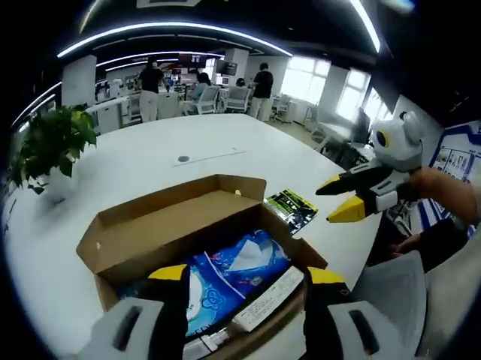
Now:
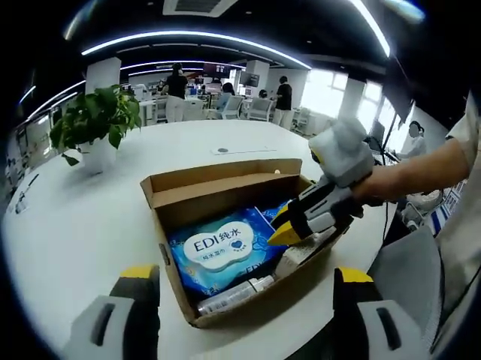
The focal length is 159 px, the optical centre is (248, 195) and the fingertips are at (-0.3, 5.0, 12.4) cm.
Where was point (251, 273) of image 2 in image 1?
[201, 333]
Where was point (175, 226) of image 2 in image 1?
[124, 281]
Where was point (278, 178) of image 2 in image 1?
[232, 213]
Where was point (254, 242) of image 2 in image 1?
[203, 297]
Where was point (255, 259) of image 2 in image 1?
[204, 319]
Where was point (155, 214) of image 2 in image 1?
[98, 278]
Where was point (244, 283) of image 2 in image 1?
[195, 340]
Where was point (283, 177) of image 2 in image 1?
[240, 210]
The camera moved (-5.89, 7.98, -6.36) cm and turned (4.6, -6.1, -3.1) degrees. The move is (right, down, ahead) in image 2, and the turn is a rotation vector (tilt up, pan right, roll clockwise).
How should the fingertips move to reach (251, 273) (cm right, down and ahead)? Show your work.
Match in image 1: (201, 333)
Lens distortion: too large to triangulate
Estimated depth ≈ 19.6 cm
Right of the camera ≈ 0.5 cm
Down from the camera ≈ 10.5 cm
From the fingertips = (right, down, depth) − fingertips = (0.5, 10.5, 19.6) − (-0.3, 5.0, 12.4) = (0.8, 5.5, 7.2) cm
Between the fingers? no
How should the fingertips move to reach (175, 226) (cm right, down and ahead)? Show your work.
Match in image 1: (124, 281)
Lens distortion: too large to triangulate
Estimated depth ≈ 21.8 cm
Right of the camera ≈ -10.9 cm
Down from the camera ≈ 4.7 cm
From the fingertips = (right, down, depth) − fingertips = (-10.9, 4.7, 21.8) − (-0.3, 5.0, 12.4) = (-10.6, -0.3, 9.4) cm
Between the fingers? no
